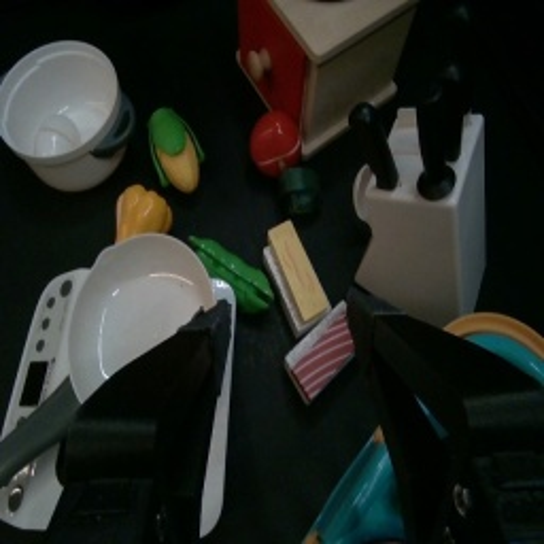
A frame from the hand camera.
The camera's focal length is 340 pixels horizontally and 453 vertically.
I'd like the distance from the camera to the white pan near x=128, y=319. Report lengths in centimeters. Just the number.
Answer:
26.9
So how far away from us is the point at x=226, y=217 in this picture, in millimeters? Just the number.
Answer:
351
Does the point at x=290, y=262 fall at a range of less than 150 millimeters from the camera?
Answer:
nope
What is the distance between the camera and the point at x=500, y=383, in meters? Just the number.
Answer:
0.075
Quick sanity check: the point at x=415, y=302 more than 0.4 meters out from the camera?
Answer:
nope
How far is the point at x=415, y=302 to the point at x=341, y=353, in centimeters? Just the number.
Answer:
7.7
